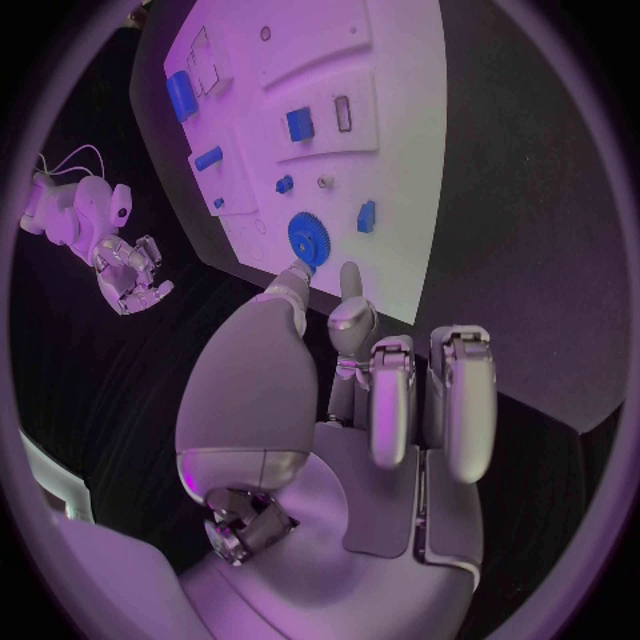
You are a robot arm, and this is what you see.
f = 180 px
Operator: What's the depth of the gear near column 308, row 240 in this frame, in millimetres?
Robot: 210
Operator: Which lies at the greater depth: the surface at column 322, row 172 or the surface at column 403, row 151?
Robot: surface at column 322, row 172
Operator: Which object has the greater depth, the surface at column 324, row 223 or the surface at column 435, row 291?
Robot: surface at column 324, row 223
Operator: Depth check: which is nearer the camera, the surface at column 272, row 227 or the surface at column 168, row 380?
Robot: surface at column 272, row 227
Operator: Give the depth of the surface at column 228, row 143 relative to the camera. (Unit: millimetres)
Robot: 174
Operator: How far is the surface at column 272, row 227 away from the gear near column 308, row 240, in millimetres?
Robot: 87
